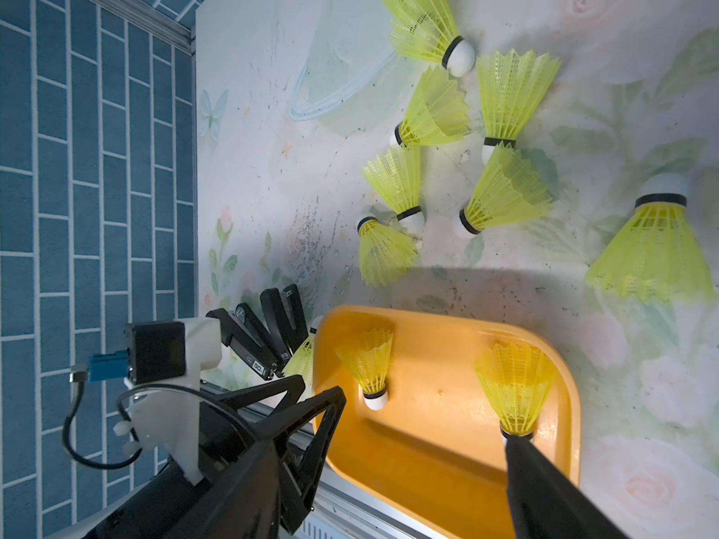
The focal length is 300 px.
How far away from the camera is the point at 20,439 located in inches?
20.89

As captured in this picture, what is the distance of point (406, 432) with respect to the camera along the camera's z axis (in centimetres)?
33.0

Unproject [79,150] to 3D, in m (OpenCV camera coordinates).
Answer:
(-0.507, -0.202, 0.593)

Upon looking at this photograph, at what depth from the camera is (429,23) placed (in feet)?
0.967

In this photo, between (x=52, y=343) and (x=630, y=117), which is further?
(x=52, y=343)

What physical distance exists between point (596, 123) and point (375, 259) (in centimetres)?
21.4

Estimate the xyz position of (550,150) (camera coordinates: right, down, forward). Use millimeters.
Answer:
(164, -94, 250)

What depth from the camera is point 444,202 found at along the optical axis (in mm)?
312

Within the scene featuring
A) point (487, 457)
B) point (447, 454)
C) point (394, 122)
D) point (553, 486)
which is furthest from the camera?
point (394, 122)

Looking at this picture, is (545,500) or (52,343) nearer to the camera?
(545,500)

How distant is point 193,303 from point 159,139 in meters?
0.341

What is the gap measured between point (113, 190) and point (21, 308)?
235 mm

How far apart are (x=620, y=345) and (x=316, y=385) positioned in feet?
0.913

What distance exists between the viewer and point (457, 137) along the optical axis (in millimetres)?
287

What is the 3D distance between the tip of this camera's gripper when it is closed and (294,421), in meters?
0.119

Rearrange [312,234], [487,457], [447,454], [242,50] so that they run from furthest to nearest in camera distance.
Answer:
[242,50]
[312,234]
[447,454]
[487,457]

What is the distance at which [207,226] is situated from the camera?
2.046 ft

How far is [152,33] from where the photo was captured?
68.6 centimetres

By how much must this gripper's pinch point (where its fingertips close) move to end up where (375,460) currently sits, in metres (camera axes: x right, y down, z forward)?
(0.011, 0.136, 0.223)

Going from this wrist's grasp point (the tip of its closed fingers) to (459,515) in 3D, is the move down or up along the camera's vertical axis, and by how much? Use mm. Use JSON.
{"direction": "down", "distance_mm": 139}

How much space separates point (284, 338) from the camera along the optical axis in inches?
16.33

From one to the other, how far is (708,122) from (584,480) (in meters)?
0.260

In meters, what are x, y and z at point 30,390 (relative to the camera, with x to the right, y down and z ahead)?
(-0.547, 0.189, 0.539)

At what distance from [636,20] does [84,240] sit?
32.01 inches

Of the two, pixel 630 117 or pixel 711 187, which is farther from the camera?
pixel 630 117

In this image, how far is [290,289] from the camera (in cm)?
45.1

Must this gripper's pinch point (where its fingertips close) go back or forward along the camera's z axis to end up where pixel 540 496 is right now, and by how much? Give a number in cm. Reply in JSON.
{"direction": "back", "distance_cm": 2.5}
